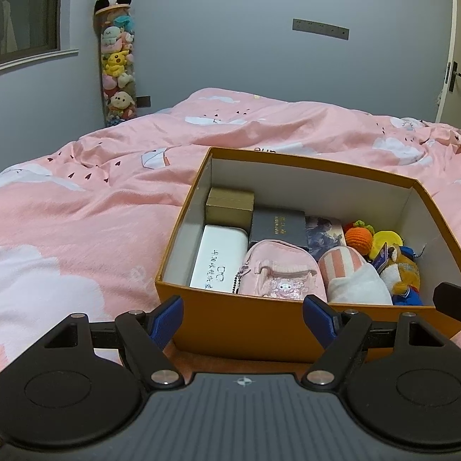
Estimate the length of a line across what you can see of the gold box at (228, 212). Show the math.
Actual size ≈ 4.8 cm
Opposite edges: (226, 226), (232, 189)
Size in the image = √((232 - 226)² + (226 - 189)²) = 37 px
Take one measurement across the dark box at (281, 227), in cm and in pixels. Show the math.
Actual size ≈ 7.3 cm
Opposite edges: (250, 226), (306, 229)
Size in the image = √((306 - 250)² + (229 - 226)²) = 56 px
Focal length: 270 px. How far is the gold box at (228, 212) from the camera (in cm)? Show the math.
Depth = focal length · actual size / size in the image = 270 · 4.8 / 37 = 35.0 cm
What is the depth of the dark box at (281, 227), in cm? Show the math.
Depth = focal length · actual size / size in the image = 270 · 7.3 / 56 = 35.2 cm
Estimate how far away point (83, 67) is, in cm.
122.6
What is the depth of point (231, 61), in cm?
153.9
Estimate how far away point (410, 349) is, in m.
0.065
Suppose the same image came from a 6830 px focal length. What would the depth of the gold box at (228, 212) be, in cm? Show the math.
Depth = focal length · actual size / size in the image = 6830 · 4.8 / 37 = 886.1 cm
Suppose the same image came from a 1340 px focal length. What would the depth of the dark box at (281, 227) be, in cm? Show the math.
Depth = focal length · actual size / size in the image = 1340 · 7.3 / 56 = 174.7 cm
